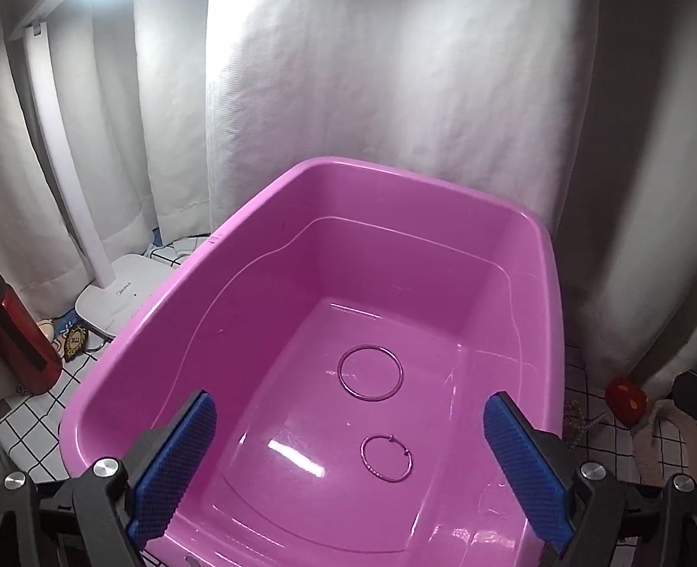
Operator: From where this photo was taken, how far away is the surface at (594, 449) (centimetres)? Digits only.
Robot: 32.5
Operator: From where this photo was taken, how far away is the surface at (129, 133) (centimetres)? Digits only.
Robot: 44.0
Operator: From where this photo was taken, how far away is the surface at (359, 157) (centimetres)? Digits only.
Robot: 39.9
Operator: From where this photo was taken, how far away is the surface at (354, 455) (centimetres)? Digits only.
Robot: 32.9
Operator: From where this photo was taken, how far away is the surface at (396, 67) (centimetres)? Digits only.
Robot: 32.7
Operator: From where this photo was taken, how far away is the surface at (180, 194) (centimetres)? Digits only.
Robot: 49.0
